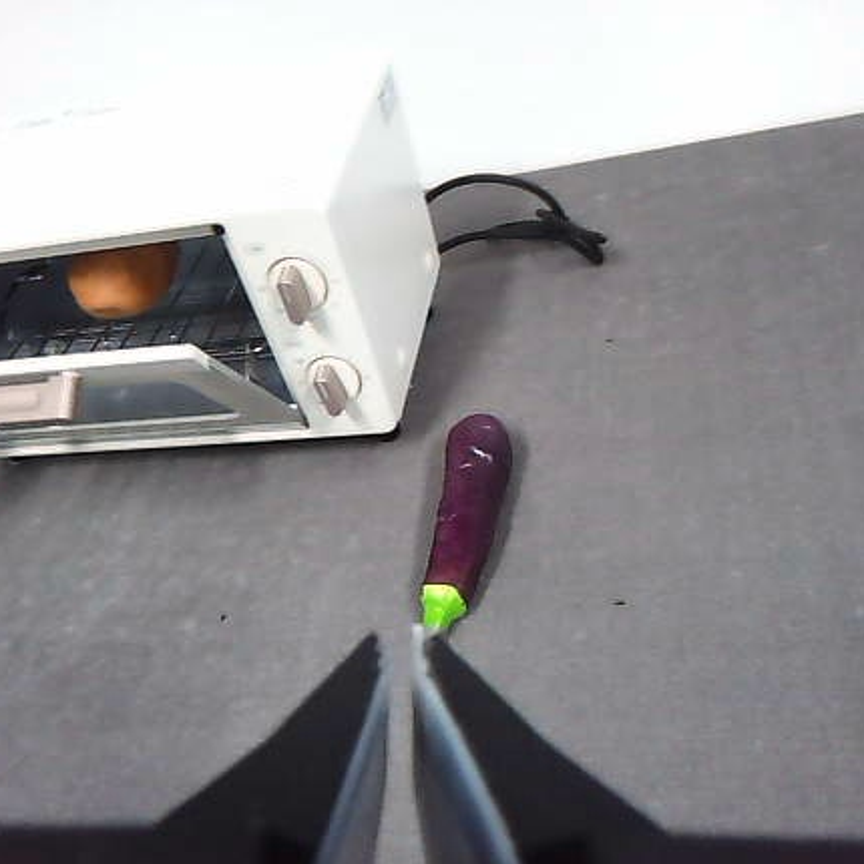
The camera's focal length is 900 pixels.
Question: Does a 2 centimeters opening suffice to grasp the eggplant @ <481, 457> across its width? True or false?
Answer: false

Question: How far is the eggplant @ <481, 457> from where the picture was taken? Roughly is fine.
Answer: 0.57 meters

